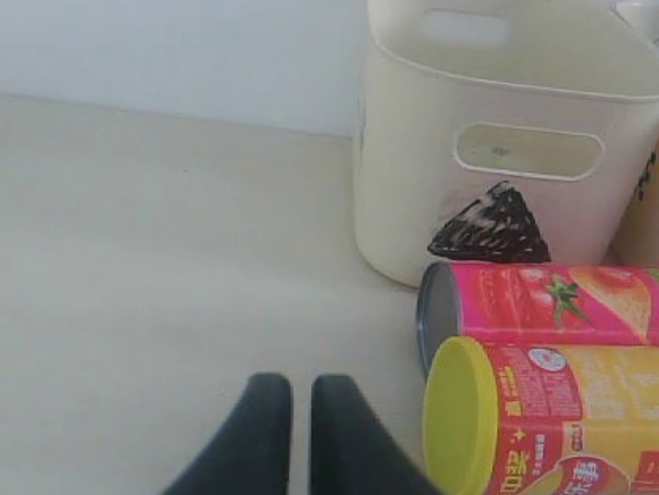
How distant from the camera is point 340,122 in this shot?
2.184ft

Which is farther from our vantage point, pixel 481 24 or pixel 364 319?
pixel 481 24

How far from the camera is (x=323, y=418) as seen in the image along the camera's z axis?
0.333 feet

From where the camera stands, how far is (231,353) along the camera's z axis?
1.339 feet

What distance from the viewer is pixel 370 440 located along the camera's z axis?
3.65 inches

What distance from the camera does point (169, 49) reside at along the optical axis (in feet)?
2.06

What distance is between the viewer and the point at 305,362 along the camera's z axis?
409 mm

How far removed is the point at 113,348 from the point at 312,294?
12.1cm

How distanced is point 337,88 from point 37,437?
1.305 feet

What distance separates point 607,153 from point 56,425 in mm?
312

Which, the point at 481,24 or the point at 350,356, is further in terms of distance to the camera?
the point at 481,24

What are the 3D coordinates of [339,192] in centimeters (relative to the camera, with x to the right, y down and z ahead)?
(0.7, -4.1, 58.0)

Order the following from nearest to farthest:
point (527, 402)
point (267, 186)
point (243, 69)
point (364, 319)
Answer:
point (527, 402) → point (364, 319) → point (267, 186) → point (243, 69)

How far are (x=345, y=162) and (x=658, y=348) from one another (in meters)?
0.32

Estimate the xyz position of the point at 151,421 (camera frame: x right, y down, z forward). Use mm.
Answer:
(-82, 80, 360)

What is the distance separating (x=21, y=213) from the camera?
49.6 cm

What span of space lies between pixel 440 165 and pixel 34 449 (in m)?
0.25

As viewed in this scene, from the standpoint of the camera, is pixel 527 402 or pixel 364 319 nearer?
pixel 527 402

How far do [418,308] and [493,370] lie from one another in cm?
11.6

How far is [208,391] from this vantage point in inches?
15.03

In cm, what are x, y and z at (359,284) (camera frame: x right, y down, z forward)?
(1.8, 2.3, 47.7)

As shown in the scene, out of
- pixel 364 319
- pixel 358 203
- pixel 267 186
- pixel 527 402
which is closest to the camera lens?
pixel 527 402

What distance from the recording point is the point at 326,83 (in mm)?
647
